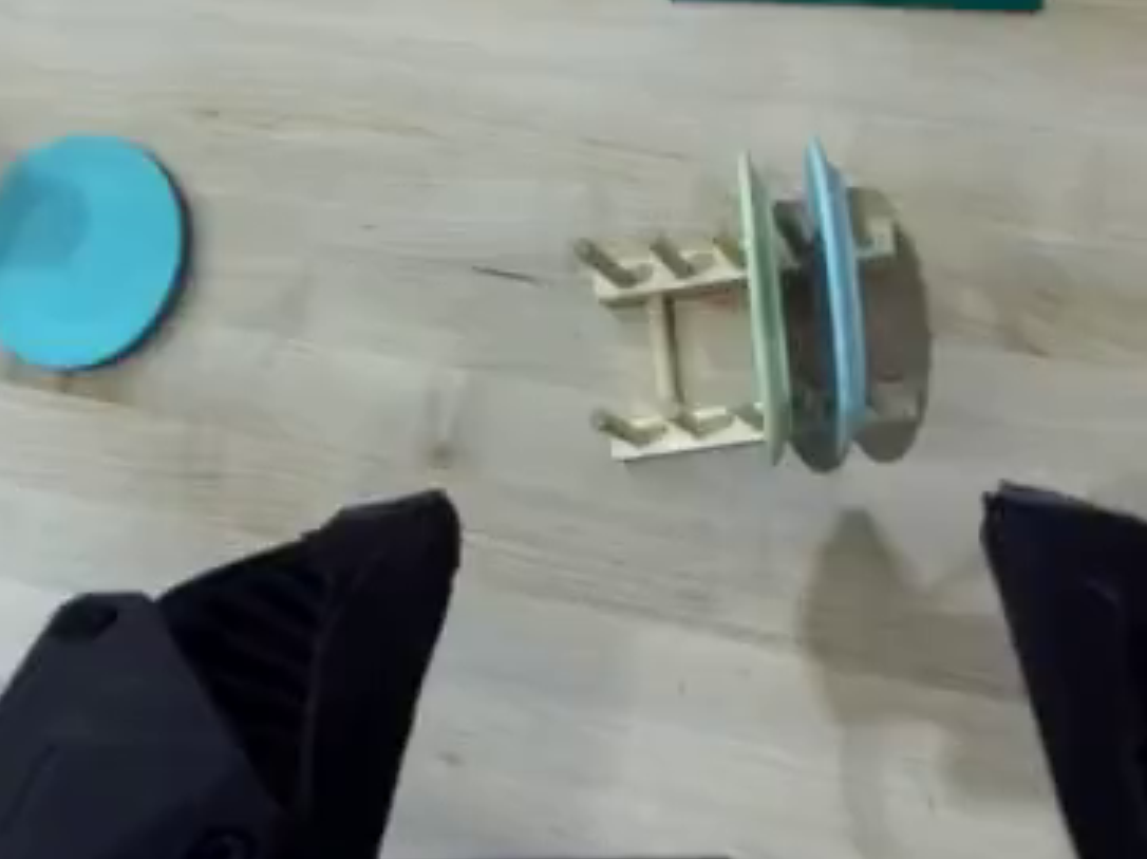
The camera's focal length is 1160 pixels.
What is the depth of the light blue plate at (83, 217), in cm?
57.2
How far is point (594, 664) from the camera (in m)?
0.487
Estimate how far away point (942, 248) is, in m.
0.475
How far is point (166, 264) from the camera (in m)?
0.543
